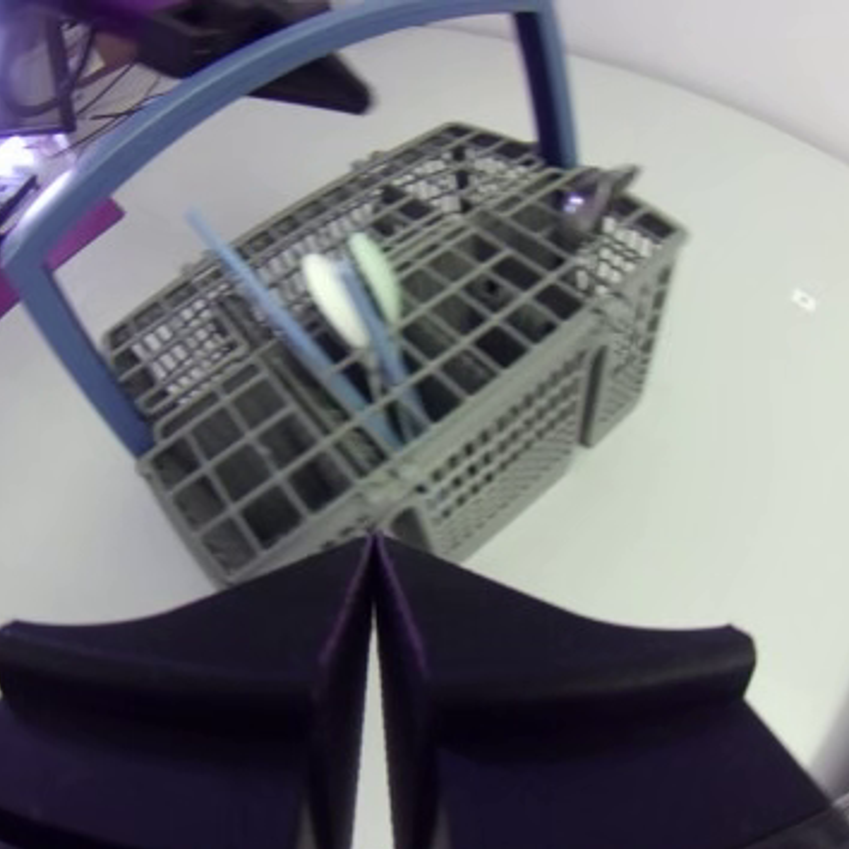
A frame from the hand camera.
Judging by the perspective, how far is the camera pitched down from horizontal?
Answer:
57 degrees
